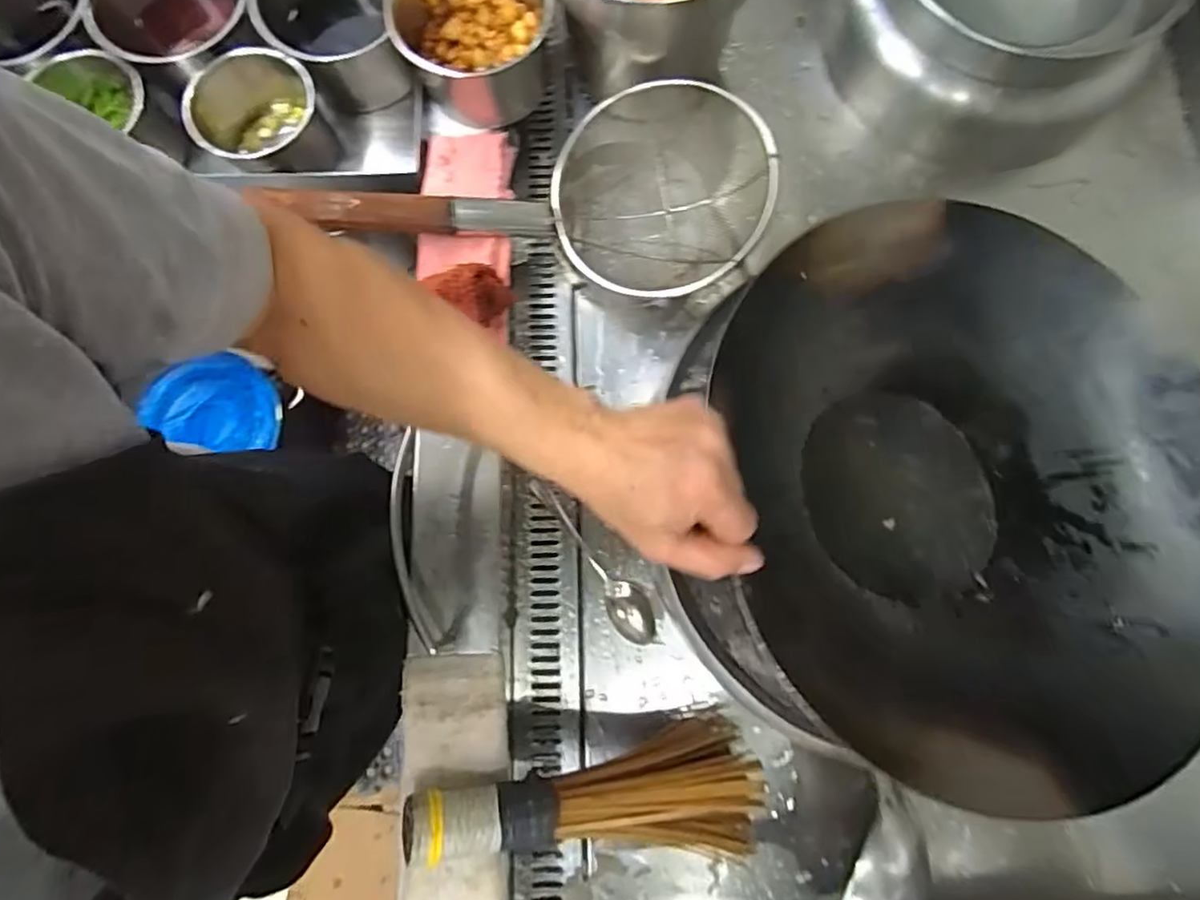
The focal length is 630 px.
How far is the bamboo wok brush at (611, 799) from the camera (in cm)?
53.2
